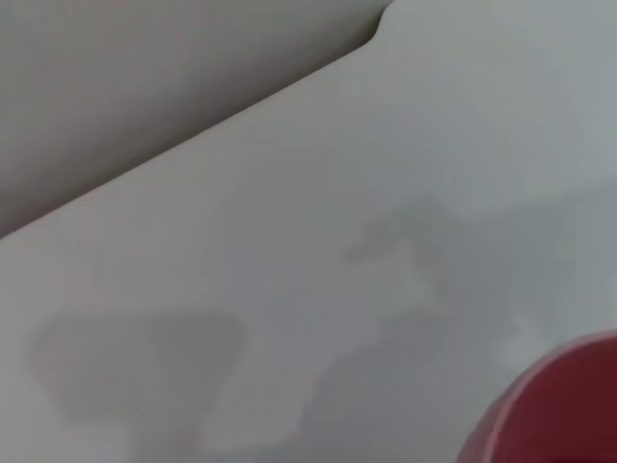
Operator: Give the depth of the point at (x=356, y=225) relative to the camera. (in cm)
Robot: 35.5 centimeters
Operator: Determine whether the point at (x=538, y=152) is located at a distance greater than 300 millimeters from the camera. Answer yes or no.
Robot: yes
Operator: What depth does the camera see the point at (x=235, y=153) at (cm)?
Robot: 37.4 centimeters
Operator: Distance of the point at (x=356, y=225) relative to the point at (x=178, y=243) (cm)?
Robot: 10.5 centimeters
